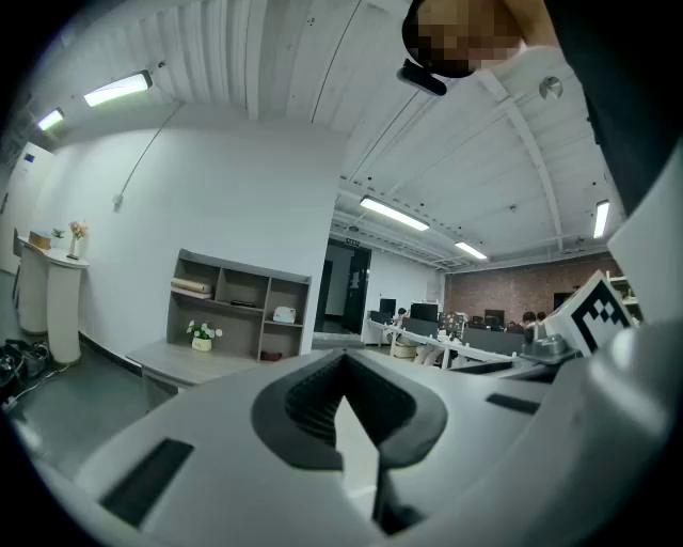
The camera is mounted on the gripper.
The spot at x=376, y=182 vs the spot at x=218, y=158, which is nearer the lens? the spot at x=218, y=158
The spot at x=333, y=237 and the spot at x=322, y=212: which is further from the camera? the spot at x=333, y=237
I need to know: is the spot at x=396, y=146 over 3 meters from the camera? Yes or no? no
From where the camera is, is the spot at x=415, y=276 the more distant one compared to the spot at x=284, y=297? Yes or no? yes
